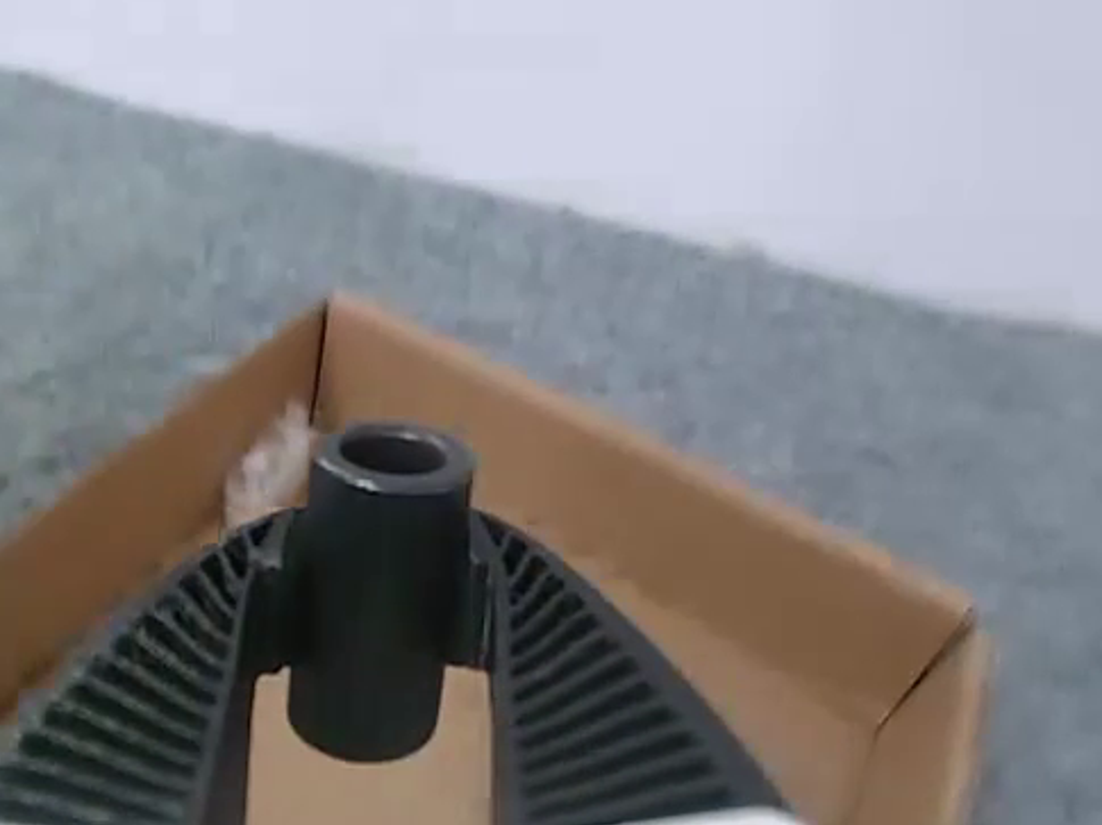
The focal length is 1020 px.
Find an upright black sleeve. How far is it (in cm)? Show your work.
Pixel: (380, 576)
Edges: (378, 423), (378, 760)
Size in pixels = 760 - 423 = 337 px
Real size ≈ 3.8 cm
Distance = focal length * real size / size in pixels = 1020 * 3.8 / 337 = 11.5 cm
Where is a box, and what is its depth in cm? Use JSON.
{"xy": [691, 553], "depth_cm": 22.8}
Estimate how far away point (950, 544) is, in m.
0.28
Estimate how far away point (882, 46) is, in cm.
34.3
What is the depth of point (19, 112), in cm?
43.7
